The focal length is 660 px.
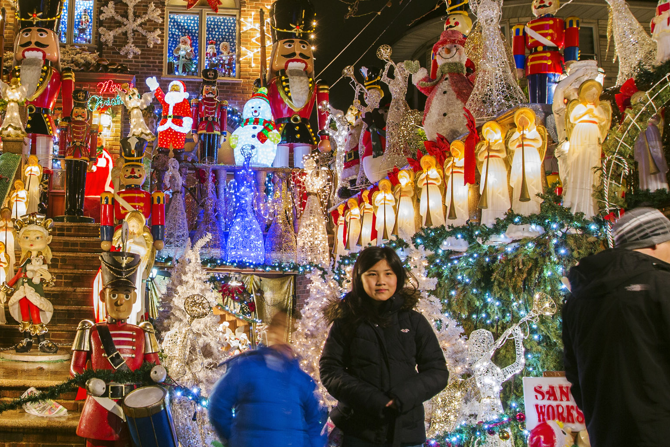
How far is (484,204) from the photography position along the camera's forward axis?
25.0 ft

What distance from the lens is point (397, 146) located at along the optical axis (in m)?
11.5

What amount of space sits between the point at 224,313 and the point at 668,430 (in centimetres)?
439

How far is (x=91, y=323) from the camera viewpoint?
446cm

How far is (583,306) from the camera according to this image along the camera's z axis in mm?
3171

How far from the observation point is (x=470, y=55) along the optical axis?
879cm

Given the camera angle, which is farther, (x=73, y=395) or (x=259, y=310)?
(x=259, y=310)

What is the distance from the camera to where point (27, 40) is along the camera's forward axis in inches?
341

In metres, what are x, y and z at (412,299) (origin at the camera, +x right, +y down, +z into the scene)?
(0.37, 0.40, 3.68)

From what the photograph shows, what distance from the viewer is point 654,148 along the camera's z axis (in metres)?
7.42

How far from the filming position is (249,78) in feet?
49.3

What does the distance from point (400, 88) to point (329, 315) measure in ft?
26.9

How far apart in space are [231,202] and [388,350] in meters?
9.80

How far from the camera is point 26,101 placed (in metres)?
8.91

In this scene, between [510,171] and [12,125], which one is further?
[12,125]

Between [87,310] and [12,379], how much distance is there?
3.17m

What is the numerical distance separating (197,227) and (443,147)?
220 inches

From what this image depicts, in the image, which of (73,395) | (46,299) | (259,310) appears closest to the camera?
(73,395)

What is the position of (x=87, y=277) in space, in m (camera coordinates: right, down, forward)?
(-3.49, 0.77, 8.82)

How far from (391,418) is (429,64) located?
7.86 metres

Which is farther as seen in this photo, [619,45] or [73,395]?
[619,45]

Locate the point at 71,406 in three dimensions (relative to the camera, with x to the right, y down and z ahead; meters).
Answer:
(-2.18, 1.52, 5.16)

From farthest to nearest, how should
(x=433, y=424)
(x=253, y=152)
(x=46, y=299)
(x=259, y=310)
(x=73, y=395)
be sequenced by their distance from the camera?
(x=253, y=152), (x=259, y=310), (x=46, y=299), (x=433, y=424), (x=73, y=395)
